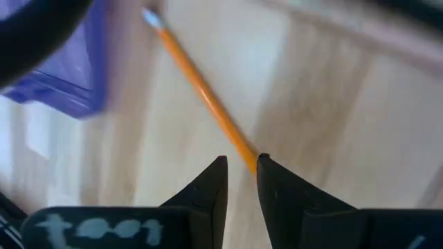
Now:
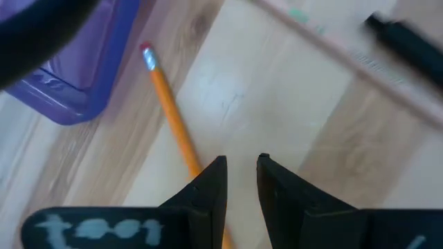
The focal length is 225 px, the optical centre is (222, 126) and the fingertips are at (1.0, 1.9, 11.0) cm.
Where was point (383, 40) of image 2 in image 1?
out of view
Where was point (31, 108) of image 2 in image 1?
[55, 109]
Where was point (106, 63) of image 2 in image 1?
[97, 62]
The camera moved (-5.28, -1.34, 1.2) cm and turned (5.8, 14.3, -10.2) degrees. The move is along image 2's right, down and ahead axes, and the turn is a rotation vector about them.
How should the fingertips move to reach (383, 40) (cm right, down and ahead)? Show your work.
Match in image 1: out of view, so can't triangulate
Depth by eye ≈ 11.6 cm
Right of the camera = (x − centre x) × depth ÷ focal length = (383 − 222) × 11.6 ÷ 225 = 8.3 cm
Down from the camera = (y − centre y) × depth ÷ focal length = (40 − 126) × 11.6 ÷ 225 = -4.4 cm
Offset = (right, down, depth) − fingertips = (8.3, -4.4, 11.6) − (1.0, 1.9, 11.0) = (7.3, -6.3, 0.6) cm
Between the fingers? no
